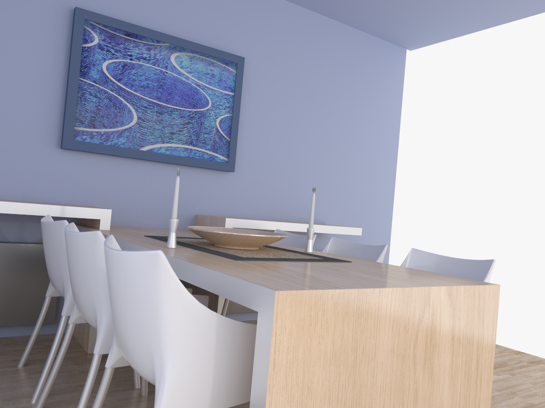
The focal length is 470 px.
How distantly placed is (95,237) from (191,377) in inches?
26.8

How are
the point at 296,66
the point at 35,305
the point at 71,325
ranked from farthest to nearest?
the point at 296,66, the point at 35,305, the point at 71,325

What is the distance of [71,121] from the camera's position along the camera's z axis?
9.82 feet

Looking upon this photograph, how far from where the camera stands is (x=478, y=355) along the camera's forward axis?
5.43ft

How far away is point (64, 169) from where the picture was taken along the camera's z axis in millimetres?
3045

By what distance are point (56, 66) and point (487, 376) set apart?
9.58 feet

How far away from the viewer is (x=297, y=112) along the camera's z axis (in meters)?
4.09

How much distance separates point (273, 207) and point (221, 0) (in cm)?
168

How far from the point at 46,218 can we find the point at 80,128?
841 mm

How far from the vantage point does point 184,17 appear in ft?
11.4

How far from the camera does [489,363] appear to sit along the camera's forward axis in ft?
5.57

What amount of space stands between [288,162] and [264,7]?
128 centimetres

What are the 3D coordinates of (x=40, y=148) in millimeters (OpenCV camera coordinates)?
(-1455, -349, 2964)

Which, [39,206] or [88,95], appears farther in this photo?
[88,95]

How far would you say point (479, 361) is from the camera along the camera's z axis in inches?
65.5

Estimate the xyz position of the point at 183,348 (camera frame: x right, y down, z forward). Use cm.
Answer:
(-22, 37, 120)

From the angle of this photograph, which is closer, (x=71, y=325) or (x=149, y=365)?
(x=149, y=365)

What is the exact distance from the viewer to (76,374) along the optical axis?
7.86 ft

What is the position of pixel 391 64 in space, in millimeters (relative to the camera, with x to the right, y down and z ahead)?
(1198, -1401, 4732)

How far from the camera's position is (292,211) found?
4.10 meters

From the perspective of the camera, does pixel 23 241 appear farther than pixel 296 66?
No

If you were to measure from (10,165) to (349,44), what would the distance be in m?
3.04

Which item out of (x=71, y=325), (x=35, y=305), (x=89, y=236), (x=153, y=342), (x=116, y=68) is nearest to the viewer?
(x=153, y=342)
